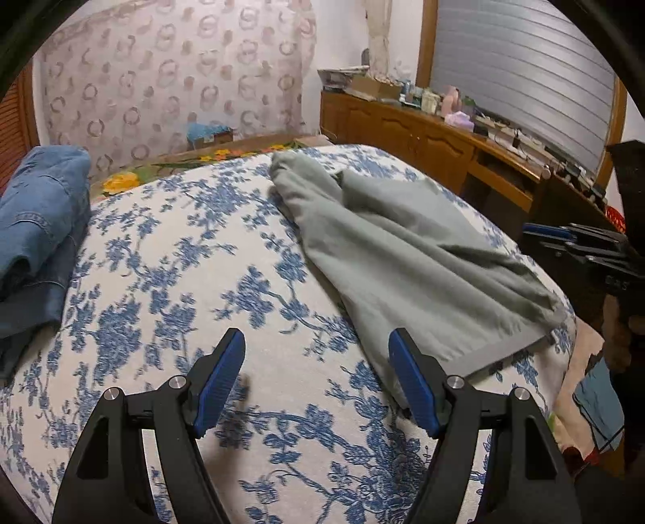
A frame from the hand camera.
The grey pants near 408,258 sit 0.16 m from the camera.
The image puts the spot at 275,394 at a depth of 0.12 m.
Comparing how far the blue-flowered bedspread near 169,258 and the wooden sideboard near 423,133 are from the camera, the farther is the wooden sideboard.
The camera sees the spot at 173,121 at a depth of 1.32 m.
